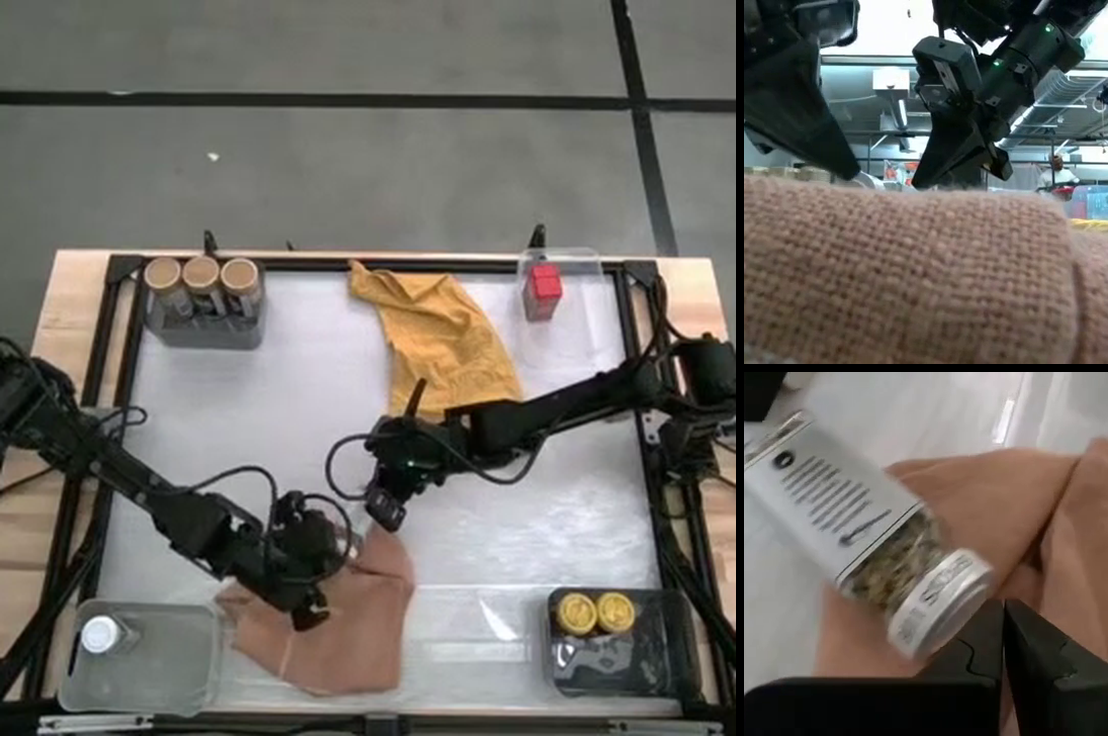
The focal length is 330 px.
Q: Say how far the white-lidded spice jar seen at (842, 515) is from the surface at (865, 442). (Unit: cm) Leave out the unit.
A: 8.8
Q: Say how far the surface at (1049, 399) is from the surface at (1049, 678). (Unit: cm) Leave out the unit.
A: 20.9
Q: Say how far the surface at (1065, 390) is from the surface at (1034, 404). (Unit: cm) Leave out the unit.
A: 2.8
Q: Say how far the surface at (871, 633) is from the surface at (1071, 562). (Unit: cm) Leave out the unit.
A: 9.2
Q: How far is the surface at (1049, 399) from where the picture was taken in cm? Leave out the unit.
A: 21.2
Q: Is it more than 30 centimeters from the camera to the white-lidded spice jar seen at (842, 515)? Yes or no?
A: no
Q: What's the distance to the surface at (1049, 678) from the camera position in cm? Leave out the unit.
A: 5.7
